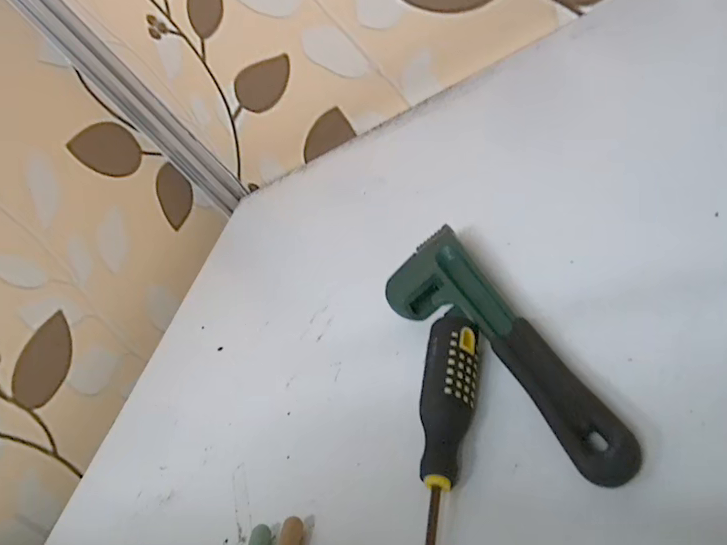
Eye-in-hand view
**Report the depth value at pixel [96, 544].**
0.549 m

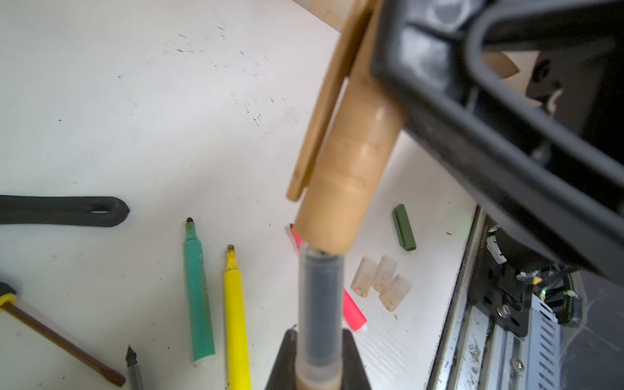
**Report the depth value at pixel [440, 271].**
0.306 m

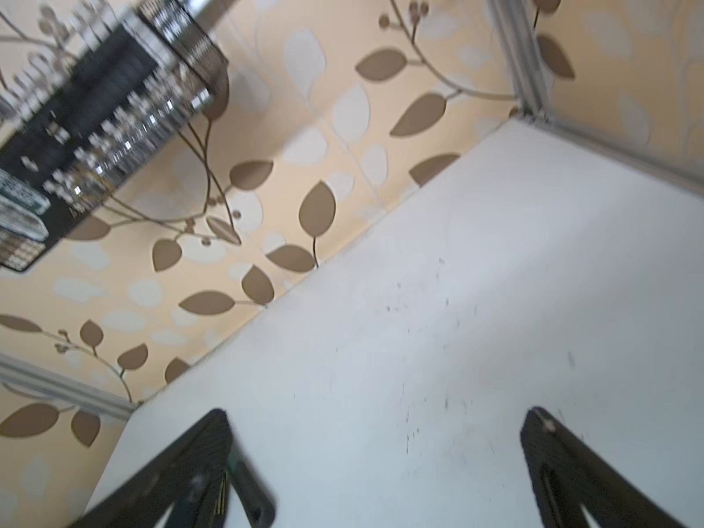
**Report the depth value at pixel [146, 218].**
0.579 m

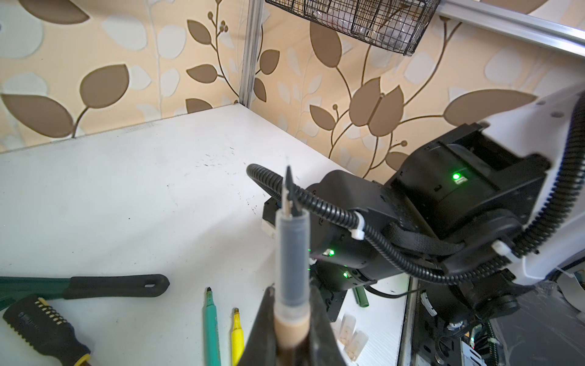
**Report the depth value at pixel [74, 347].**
0.205 m

